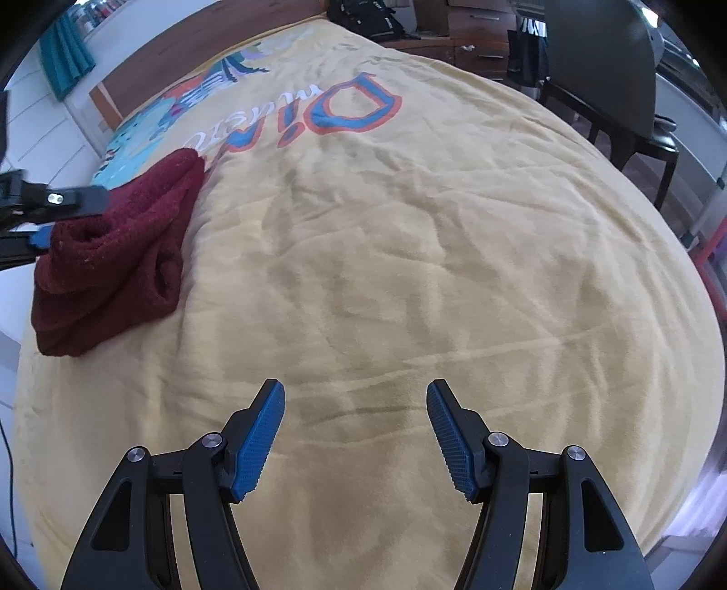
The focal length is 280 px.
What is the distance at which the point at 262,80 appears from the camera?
53.0 centimetres

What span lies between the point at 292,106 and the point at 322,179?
0.787ft

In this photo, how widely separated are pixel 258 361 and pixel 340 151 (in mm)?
196

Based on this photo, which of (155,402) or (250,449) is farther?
(155,402)

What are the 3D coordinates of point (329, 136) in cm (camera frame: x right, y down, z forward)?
(-3.0, -18.0, 24.8)

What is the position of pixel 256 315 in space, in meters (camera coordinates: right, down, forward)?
(-0.065, 0.003, 0.170)

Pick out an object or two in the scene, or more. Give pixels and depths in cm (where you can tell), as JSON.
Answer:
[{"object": "wide bed", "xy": [409, 282], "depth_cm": 15.8}, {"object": "brown wooden headboard", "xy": [150, 73]}]

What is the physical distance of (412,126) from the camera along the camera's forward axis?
23.7 cm

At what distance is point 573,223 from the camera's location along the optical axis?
152 mm

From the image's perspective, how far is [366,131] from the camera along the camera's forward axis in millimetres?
244

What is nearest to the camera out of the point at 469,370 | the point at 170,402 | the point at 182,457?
the point at 182,457

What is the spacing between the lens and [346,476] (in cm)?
12.3

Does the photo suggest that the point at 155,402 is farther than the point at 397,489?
Yes

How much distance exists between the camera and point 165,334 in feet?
0.59

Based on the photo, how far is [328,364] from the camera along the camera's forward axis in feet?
0.49

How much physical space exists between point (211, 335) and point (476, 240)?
18.1 centimetres

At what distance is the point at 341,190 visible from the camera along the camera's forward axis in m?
0.20

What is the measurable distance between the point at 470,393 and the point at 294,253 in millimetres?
139
